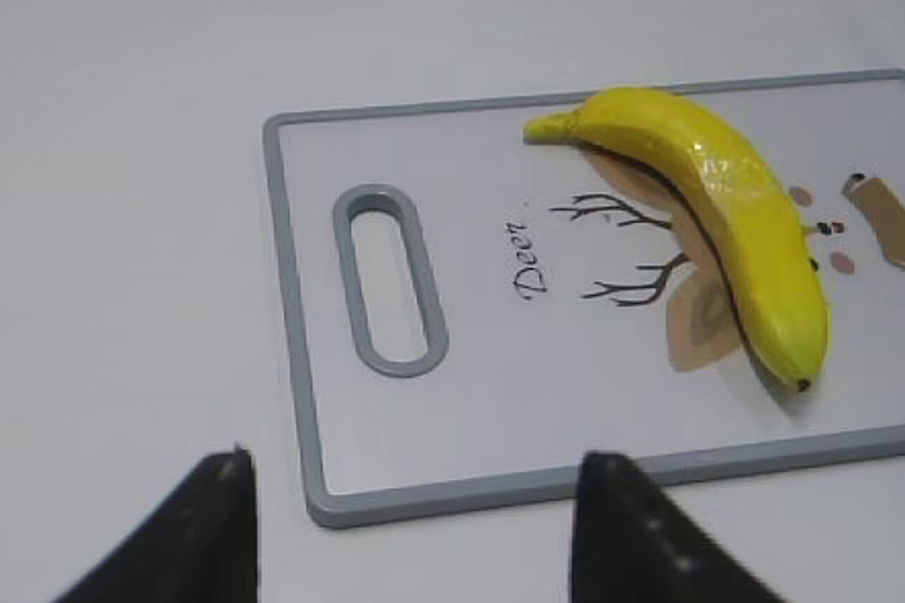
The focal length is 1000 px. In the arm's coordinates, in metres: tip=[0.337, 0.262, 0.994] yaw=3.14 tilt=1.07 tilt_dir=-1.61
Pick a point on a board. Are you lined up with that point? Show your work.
Board: at (564, 291)
Spot straight below the gripper: below the picture
Offset right in the picture ~ 0.085 m
Offset up in the picture ~ 0.224 m
Picture right, in the arm's axes = (cos(yaw), sin(yaw)) = (cos(3.14), sin(3.14)) = (-1.000, 0.002)
Picture up, in the arm's axes = (-sin(yaw), cos(yaw)) = (-0.002, -1.000)
Move = offset right * picture right + offset up * picture up = 0.085 * (-1.000, 0.002) + 0.224 * (-0.002, -1.000) = (-0.085, -0.224) m
Target = tip + move = (0.337, 0.262) + (-0.085, -0.224) = (0.252, 0.038) m
Distance to move = sqrt((-0.085)**2 + (-0.224)**2) = 0.240 m
Lined up (within 0.02 m)? 0.240 >= 0.02, so no
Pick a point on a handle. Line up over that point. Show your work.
Handle: at (364, 199)
Spot straight below the gripper: below the picture
Offset right in the picture ~ -0.004 m
Offset up in the picture ~ 0.278 m
Picture right, in the arm's axes = (cos(yaw), sin(yaw)) = (cos(3.14), sin(3.14)) = (-1.000, 0.002)
Picture up, in the arm's axes = (-sin(yaw), cos(yaw)) = (-0.002, -1.000)
Move = offset right * picture right + offset up * picture up = -0.004 * (-1.000, 0.002) + 0.278 * (-0.002, -1.000) = (0.003, -0.278) m
Target = tip + move = (0.337, 0.262) + (0.003, -0.278) = (0.340, -0.016) m
Distance to move = sqrt(0.003**2 + (-0.278)**2) = 0.278 m
Lined up already (within 0.02 m)? 0.278 >= 0.02, so no
